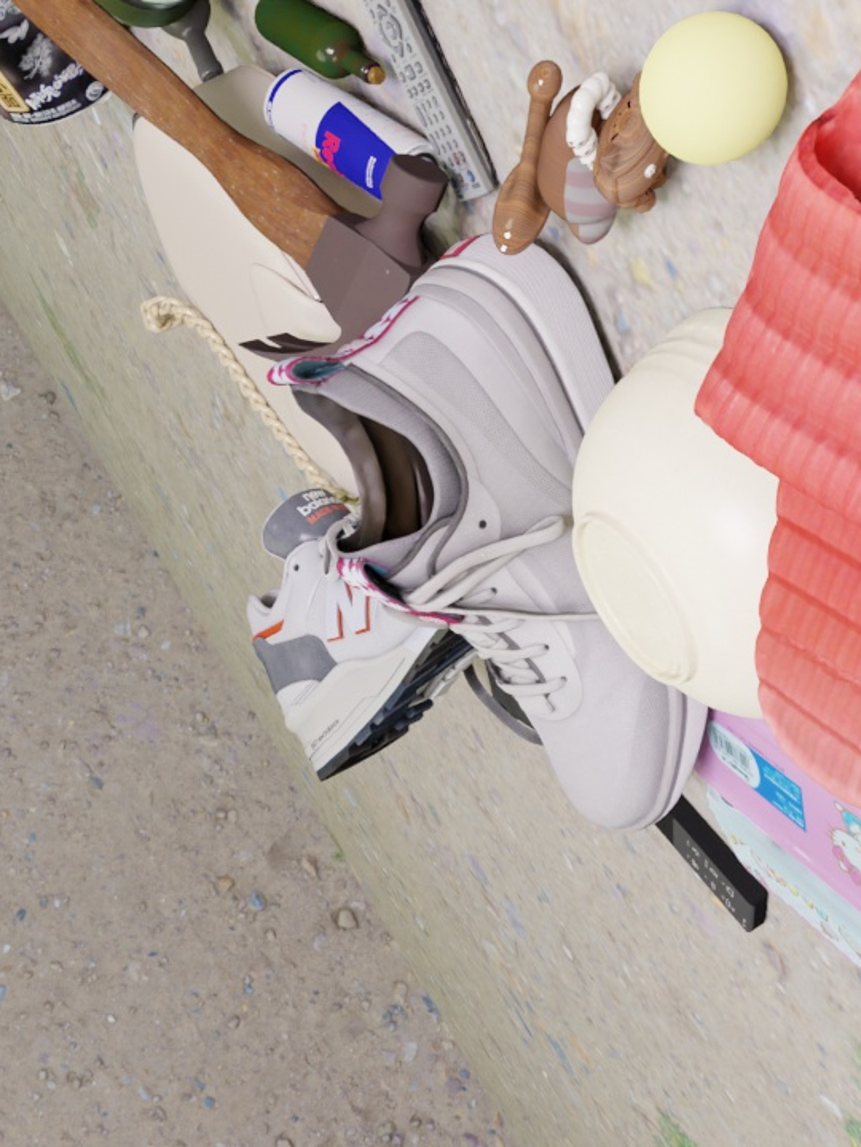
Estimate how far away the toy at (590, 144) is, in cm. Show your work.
Opposite edges: (536, 63), (535, 241)
True size across the view: about 5.9 cm
Size in pixels = sqrt((536 - 535)^2 + (241 - 63)^2) = 178 px
Focal length: about 1460 px
Distance = focal length * true size / size in pixels = 1460 * 5.9 / 178 = 48.4 cm
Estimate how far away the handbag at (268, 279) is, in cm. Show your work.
Opposite edges: (240, 67), (356, 492)
True size across the view: about 23.4 cm
Size in pixels = sqrt((356 - 240)^2 + (492 - 67)^2) = 441 px
Distance = focal length * true size / size in pixels = 1460 * 23.4 / 441 = 77.5 cm
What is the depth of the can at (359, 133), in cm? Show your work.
Opposite edges: (292, 69), (435, 159)
True size across the view: about 7.6 cm
Size in pixels = sqrt((435 - 292)^2 + (159 - 69)^2) = 169 px
Distance = focal length * true size / size in pixels = 1460 * 7.6 / 169 = 65.7 cm
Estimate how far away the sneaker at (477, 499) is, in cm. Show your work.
Opposite edges: (567, 269), (567, 797)
True size across the view: about 21.5 cm
Size in pixels = 797 - 269 = 528 px
Distance = focal length * true size / size in pixels = 1460 * 21.5 / 528 = 59.5 cm
